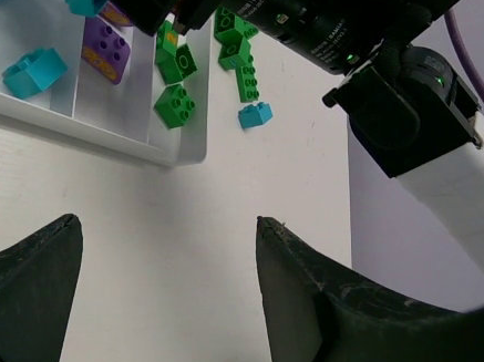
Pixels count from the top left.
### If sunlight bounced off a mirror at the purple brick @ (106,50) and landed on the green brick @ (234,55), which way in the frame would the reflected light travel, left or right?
right

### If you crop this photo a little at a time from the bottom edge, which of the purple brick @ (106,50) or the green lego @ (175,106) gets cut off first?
the green lego

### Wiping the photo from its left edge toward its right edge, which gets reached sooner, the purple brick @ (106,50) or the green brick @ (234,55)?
the purple brick

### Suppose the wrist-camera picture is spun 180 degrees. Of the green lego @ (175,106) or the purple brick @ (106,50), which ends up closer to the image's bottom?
the purple brick

